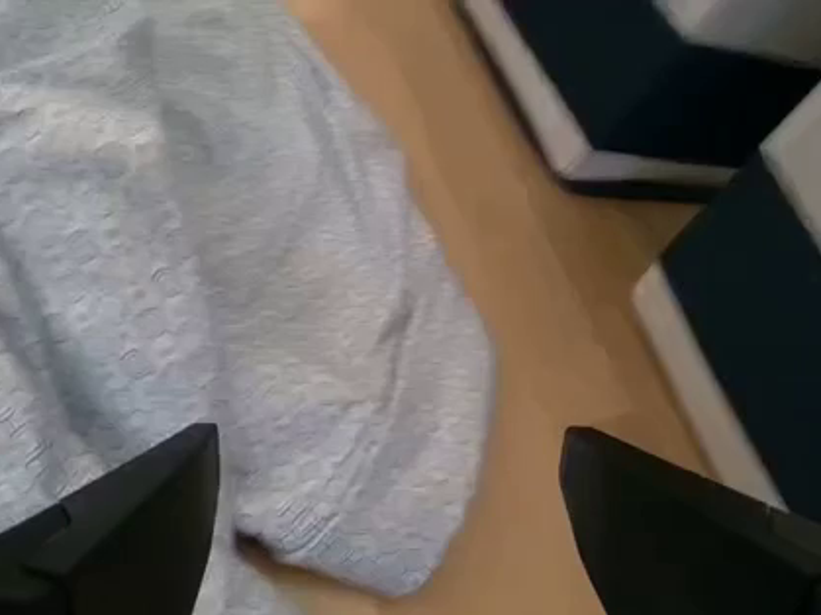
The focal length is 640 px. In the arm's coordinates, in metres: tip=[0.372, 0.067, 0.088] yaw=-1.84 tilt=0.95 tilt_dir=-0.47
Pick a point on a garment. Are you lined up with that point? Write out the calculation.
Garment: at (75, 243)
Where the gripper would land if it went straight down: (301, 560)
Gap right in the picture ~ -0.066 m
Gap up in the picture ~ 0.056 m
Picture right, in the arm's axes = (cos(yaw), sin(yaw)) = (cos(-1.84), sin(-1.84)) = (-0.266, -0.964)
Picture up, in the arm's axes = (-sin(yaw), cos(yaw)) = (0.964, -0.266)
Move = gap right * picture right + gap up * picture up = -0.066 * (-0.266, -0.964) + 0.056 * (0.964, -0.266) = (0.072, 0.049) m
New position = tip + move = (0.372, 0.067) + (0.072, 0.049) = (0.444, 0.116) m
Distance to move = sqrt(0.072**2 + 0.049**2) = 0.087 m
Lined up (within 0.02 m)? 0.087 >= 0.02, so no
